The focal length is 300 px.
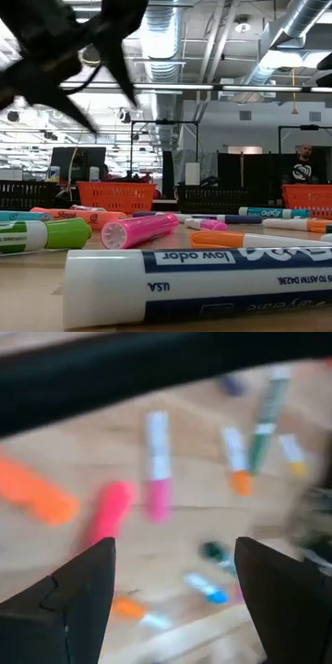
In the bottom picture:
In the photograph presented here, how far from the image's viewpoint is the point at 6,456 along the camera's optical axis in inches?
6.23

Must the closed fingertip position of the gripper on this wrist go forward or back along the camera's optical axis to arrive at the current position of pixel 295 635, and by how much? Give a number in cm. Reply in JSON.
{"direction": "back", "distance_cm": 3.7}

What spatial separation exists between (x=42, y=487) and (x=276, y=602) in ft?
0.437

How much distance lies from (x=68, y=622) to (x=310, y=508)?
18.21 inches

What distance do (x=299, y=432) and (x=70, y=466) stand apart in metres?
0.325

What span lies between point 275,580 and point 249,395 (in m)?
0.260

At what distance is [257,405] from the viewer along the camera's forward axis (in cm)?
31.7

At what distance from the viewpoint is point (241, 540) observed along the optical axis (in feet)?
0.345

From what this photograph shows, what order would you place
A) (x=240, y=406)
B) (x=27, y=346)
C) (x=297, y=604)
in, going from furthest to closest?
(x=240, y=406)
(x=27, y=346)
(x=297, y=604)

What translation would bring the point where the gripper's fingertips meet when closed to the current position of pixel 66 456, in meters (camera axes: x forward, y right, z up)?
(0.074, -0.066, 0.046)

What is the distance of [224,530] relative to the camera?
334mm

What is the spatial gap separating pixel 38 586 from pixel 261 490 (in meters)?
0.336

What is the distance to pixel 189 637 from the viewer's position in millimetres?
338

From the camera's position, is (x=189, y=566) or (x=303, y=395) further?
(x=303, y=395)

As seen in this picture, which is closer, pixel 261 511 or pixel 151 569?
pixel 151 569

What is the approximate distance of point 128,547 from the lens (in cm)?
23.9

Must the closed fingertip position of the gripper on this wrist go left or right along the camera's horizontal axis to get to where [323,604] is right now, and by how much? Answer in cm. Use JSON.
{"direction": "right", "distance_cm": 2.8}

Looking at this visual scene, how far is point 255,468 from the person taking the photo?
334mm

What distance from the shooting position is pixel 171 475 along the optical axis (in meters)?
0.254

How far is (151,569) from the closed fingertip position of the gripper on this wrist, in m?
0.162

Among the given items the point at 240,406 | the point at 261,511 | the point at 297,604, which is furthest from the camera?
the point at 261,511

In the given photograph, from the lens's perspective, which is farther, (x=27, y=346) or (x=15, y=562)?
(x=15, y=562)

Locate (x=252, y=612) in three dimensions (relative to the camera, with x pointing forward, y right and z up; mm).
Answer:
(96, 27, -36)

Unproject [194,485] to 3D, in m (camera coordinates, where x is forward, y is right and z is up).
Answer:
(0.278, 0.026, 0.011)

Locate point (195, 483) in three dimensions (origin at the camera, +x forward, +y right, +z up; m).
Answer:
(0.279, 0.027, 0.013)

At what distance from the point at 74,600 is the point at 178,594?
0.834 ft

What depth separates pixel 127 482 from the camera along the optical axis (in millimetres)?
222
